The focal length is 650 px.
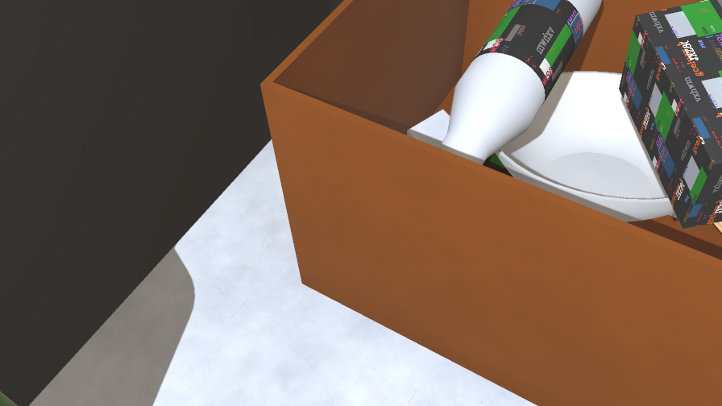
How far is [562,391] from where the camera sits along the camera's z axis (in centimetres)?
44.2

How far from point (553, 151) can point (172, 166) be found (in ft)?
2.445

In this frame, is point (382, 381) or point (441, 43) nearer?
point (382, 381)

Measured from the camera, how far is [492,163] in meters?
0.531

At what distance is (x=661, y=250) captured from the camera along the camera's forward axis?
0.299m

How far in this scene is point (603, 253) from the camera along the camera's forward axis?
1.055ft

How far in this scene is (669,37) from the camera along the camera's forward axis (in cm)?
40.1

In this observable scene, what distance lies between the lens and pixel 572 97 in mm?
568

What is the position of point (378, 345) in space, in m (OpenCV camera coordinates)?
(0.014, 0.112, 0.511)

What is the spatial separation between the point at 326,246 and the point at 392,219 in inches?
3.50

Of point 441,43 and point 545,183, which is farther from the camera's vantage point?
point 441,43

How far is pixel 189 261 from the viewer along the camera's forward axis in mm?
566

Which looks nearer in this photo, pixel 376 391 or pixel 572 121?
pixel 376 391

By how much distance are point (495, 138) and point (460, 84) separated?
0.159ft

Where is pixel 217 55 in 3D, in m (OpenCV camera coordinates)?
(-0.244, -0.249, 1.109)

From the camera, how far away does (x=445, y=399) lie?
1.583 feet

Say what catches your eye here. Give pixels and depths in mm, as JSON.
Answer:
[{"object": "bottle", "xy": [514, 74], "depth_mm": 445}]

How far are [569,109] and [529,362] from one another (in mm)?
239
